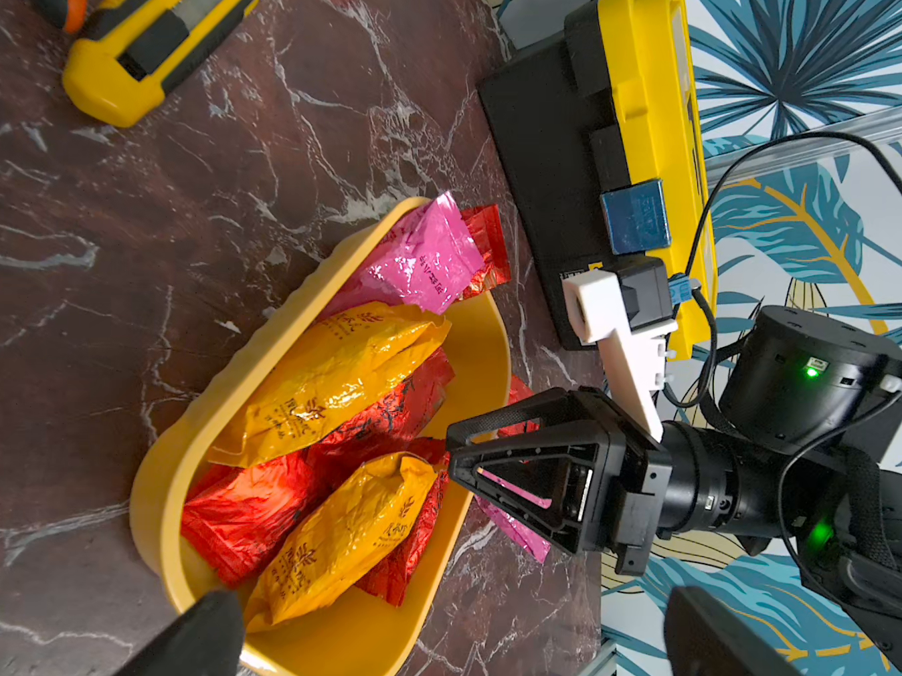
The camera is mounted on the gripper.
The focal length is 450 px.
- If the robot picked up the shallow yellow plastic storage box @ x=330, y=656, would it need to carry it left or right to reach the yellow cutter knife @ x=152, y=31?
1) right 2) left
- 2) left
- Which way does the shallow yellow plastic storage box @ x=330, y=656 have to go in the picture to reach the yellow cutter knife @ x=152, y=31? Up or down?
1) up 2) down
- 1) up
